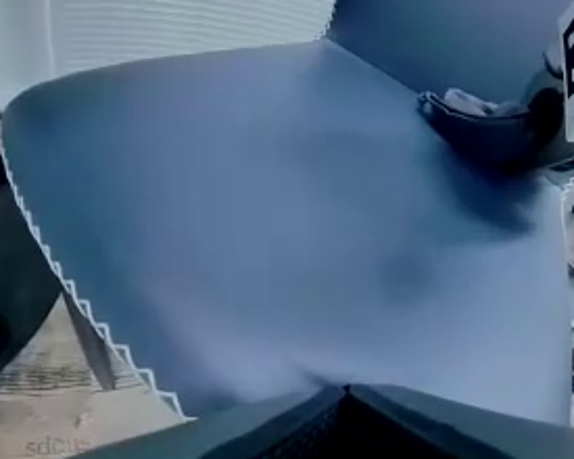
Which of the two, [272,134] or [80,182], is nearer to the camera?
[80,182]

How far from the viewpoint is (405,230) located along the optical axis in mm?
175

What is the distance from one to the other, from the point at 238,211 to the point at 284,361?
0.073 metres

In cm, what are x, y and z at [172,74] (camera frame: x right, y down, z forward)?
(-8.8, -11.5, 22.0)

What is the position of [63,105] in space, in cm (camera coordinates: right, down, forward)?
(-13.7, -7.4, 16.9)

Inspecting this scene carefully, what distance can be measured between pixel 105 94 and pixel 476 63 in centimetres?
34.3

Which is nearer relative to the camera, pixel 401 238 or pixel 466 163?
pixel 401 238

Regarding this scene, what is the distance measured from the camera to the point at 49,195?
130mm

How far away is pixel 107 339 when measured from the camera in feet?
0.334

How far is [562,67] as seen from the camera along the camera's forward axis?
0.483 ft

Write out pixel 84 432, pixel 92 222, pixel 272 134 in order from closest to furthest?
1. pixel 92 222
2. pixel 272 134
3. pixel 84 432

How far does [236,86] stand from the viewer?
23.1 centimetres

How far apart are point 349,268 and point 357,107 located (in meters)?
0.176

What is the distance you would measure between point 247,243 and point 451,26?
0.325m

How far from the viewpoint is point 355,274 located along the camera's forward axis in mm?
145

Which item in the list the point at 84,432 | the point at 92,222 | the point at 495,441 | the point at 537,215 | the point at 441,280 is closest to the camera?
the point at 495,441

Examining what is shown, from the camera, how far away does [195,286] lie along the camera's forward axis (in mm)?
121

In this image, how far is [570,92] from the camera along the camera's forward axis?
0.138m

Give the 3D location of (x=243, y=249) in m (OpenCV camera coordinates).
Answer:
(-0.019, 0.009, 0.138)

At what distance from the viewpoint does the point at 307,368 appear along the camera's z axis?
0.361ft

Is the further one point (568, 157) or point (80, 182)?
point (568, 157)

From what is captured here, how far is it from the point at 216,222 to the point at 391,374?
3.96 inches

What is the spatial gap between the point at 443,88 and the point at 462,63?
0.035 meters
